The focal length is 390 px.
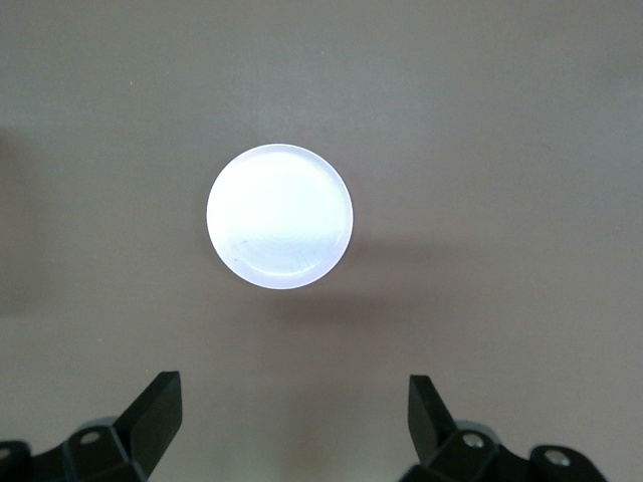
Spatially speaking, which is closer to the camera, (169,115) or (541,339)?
(169,115)

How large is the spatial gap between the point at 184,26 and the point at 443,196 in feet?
1.258

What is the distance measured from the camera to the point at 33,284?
52.9cm

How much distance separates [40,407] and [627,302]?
0.845 meters

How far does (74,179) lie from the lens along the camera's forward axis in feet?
1.649

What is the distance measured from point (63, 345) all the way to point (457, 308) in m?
0.554

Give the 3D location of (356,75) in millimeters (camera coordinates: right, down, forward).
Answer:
(39, -205, 476)

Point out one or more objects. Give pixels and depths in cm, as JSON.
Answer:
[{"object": "white plate", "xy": [279, 216], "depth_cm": 50.5}]

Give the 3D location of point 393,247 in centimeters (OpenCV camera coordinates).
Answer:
(9.2, 0.6, 51.5)

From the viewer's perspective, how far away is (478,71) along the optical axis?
47.4 cm

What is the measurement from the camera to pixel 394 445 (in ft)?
1.865

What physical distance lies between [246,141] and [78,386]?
0.428 meters

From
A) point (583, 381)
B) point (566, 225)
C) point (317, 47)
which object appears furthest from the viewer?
point (583, 381)

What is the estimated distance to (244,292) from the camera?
0.529 metres

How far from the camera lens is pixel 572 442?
22.18 inches

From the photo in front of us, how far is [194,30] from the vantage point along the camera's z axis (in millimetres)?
468

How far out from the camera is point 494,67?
47.3 cm

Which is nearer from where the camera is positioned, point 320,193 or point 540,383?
point 320,193
